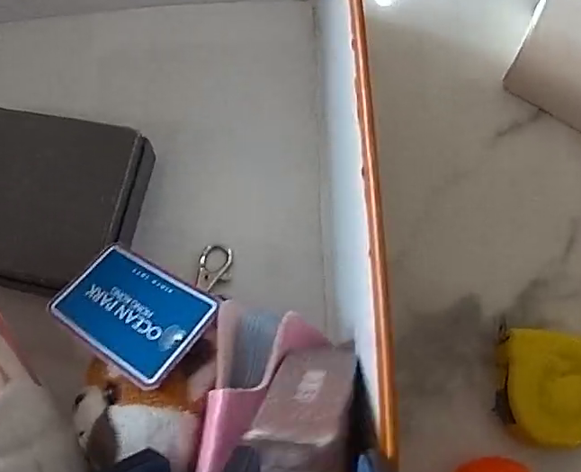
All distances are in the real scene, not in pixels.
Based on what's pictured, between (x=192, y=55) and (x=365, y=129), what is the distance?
163 mm

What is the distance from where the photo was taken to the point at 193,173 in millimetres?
306

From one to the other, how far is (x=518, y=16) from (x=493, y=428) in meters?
0.22

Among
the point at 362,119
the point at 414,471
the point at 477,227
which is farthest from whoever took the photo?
the point at 477,227

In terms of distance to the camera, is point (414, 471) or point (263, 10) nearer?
point (414, 471)

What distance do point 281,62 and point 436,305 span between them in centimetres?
13.8

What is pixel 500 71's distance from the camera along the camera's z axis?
33.1 centimetres

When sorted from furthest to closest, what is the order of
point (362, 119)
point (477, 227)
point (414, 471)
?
point (477, 227) → point (414, 471) → point (362, 119)

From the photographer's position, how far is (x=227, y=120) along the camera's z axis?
0.31 m

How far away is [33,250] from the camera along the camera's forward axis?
0.851 feet

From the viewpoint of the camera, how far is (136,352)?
0.711 ft

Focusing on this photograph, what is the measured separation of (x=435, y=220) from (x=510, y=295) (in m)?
0.05

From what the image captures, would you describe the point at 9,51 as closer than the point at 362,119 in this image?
No

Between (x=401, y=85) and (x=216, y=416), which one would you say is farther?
(x=401, y=85)

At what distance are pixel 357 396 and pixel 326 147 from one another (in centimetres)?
14.3

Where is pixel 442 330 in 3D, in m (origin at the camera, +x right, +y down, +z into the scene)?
(0.067, 0.041, 0.290)

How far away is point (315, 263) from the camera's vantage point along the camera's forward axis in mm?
295

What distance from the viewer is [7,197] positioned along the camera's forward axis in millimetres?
266

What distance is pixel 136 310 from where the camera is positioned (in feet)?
0.75

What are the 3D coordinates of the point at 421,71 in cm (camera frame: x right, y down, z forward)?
(6.5, -8.4, 32.9)

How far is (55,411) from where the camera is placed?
8.73 inches

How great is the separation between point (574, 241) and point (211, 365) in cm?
18.9

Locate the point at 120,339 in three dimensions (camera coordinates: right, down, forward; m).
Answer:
(-0.058, 0.034, 0.222)
